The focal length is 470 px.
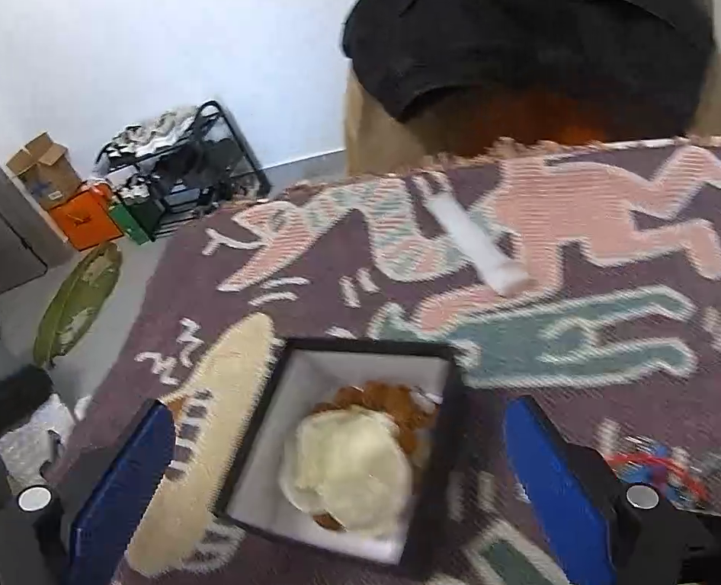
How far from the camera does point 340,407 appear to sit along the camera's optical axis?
282 mm

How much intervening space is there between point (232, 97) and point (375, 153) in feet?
4.690

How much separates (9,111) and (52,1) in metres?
0.792

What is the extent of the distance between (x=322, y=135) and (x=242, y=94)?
364 millimetres

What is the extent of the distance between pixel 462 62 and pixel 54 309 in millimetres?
2426

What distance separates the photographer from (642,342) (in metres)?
0.251

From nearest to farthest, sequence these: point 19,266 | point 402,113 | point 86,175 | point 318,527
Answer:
point 318,527
point 402,113
point 86,175
point 19,266

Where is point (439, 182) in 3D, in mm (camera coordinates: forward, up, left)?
(391, 94, -68)

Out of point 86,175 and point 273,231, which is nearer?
point 273,231

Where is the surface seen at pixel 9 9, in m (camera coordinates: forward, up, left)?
(1.376, 1.277, 1.578)

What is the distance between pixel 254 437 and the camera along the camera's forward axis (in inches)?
9.93

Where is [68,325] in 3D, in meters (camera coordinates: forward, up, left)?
(1.960, -0.173, 1.416)

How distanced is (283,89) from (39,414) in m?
1.436

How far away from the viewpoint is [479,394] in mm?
274

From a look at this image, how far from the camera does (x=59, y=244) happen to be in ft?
7.791

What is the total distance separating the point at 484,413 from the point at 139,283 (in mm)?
1980

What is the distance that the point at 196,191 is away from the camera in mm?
1849

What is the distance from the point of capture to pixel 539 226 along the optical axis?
1.117 feet

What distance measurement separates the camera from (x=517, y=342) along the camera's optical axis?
0.946 ft

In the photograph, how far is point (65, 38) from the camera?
4.993 feet

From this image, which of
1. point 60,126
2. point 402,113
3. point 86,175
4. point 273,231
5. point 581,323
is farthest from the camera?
point 86,175

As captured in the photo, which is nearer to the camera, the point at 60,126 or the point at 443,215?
the point at 443,215

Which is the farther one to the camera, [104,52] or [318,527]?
[104,52]
